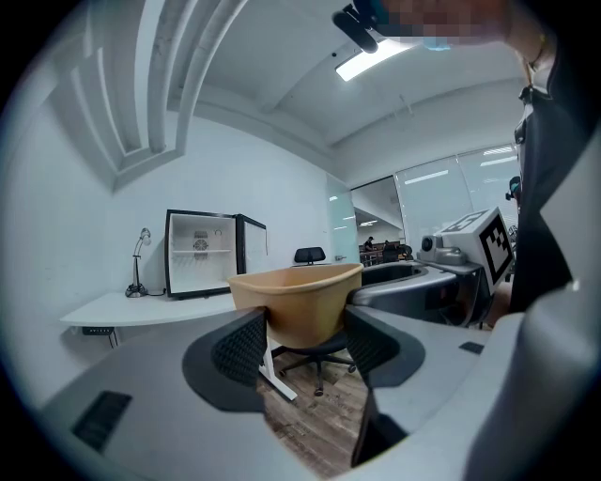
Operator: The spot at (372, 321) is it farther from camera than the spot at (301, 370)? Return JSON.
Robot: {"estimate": false}
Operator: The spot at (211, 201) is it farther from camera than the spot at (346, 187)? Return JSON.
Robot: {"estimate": false}
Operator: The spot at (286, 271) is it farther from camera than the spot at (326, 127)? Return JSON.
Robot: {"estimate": false}
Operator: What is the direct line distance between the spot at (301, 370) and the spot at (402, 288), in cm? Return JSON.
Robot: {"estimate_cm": 149.1}
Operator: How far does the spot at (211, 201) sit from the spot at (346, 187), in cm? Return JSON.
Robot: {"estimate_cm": 250.3}
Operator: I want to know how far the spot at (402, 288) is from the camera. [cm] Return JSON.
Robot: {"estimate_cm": 8.6}
